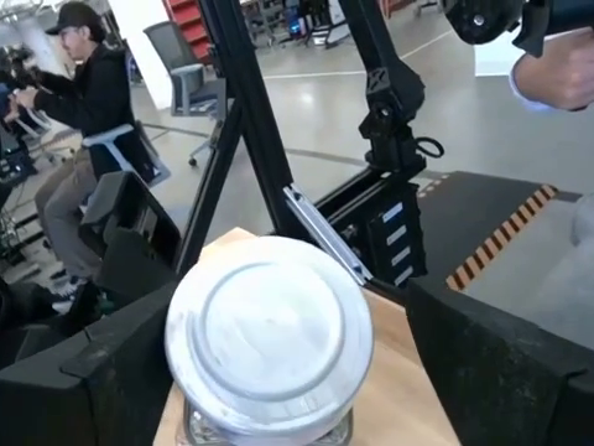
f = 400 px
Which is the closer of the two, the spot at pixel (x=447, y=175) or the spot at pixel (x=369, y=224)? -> Weighing the spot at pixel (x=447, y=175) against the spot at pixel (x=369, y=224) for camera distance, the nearer is the spot at pixel (x=369, y=224).
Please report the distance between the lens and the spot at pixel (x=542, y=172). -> The depth at the spot at pixel (x=542, y=172) is 2.19 m.
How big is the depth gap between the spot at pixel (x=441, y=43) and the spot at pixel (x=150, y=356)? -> Along the optical axis, the spot at pixel (x=441, y=43) is offset behind the spot at pixel (x=150, y=356) by 4.77 m.
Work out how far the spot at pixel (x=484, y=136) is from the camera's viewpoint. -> The z-distance from the camera to the spot at pixel (x=484, y=136) is 2.72 m.
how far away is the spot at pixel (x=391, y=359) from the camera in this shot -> The camera's distance to the spot at pixel (x=391, y=359) comes out to 0.39 m.
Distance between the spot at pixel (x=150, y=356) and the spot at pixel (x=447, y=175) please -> The vector from the spot at pixel (x=150, y=356) to the spot at pixel (x=447, y=175) has a length of 2.61 m.
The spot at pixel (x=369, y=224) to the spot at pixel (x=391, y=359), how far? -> The 3D distance between the spot at pixel (x=369, y=224) and the spot at pixel (x=391, y=359) comes to 0.31 m.
